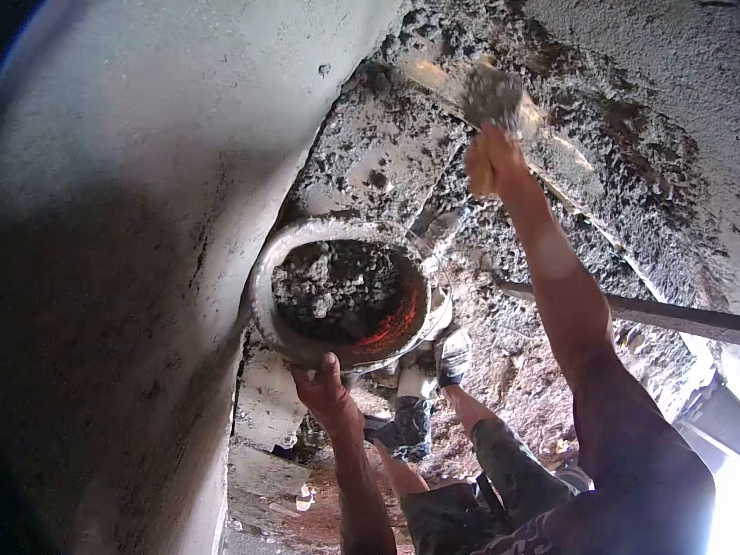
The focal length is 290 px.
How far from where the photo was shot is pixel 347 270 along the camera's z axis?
47.0 centimetres

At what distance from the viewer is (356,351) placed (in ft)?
1.468

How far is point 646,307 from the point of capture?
28.6 centimetres

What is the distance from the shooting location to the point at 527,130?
0.428 meters

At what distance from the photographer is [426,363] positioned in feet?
2.894

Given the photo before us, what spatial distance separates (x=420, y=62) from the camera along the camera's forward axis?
38.9 centimetres

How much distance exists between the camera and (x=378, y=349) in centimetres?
44.1

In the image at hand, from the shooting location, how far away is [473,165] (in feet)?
1.148

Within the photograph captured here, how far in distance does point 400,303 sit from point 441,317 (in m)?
0.273

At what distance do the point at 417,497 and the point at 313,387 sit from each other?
22.49 inches

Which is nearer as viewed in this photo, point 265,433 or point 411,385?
point 411,385

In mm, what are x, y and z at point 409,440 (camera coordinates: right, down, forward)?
(89, 406, 621)

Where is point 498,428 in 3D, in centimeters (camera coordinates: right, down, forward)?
(25.2, 31.0, 47.7)

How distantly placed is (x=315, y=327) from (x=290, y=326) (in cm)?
4.7

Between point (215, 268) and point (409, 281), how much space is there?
31.3 cm

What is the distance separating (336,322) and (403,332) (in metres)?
0.112

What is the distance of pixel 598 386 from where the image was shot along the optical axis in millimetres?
192

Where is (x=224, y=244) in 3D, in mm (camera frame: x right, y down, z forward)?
(-130, -29, 229)

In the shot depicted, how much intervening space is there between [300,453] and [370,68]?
147.0cm
